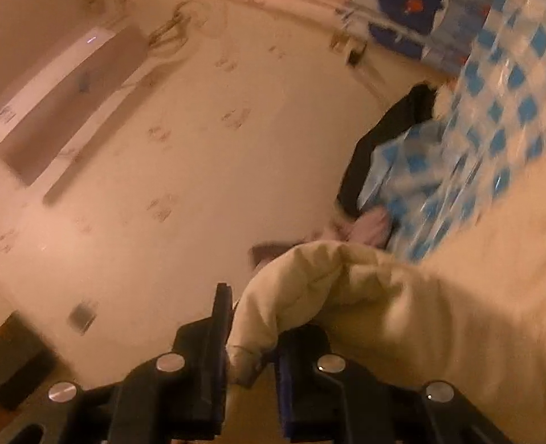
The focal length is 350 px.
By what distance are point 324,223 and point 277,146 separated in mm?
391

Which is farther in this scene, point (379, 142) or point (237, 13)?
point (237, 13)

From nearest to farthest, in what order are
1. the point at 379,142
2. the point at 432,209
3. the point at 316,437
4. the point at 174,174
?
the point at 316,437 < the point at 432,209 < the point at 379,142 < the point at 174,174

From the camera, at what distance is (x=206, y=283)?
4.006 feet

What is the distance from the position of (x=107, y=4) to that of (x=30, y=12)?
477 millimetres

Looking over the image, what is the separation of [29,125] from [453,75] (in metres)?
1.596

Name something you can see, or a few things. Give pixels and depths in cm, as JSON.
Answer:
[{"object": "wall air conditioner", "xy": [67, 103], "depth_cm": 122.2}]

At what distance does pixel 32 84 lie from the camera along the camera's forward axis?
117.5 centimetres

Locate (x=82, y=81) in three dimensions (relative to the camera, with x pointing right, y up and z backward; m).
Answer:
(-0.812, 0.599, -1.251)

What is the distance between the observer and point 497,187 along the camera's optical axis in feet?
1.921

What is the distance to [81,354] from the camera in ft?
3.398

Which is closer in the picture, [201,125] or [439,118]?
[439,118]

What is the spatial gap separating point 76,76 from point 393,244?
137.1cm

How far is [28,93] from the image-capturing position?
3.745ft

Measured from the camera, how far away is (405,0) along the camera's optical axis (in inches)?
36.79

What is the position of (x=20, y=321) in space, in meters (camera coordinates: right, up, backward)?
(-0.903, -0.373, -0.986)

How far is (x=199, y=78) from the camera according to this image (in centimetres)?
156.3

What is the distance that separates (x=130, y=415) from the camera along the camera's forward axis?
0.197 ft
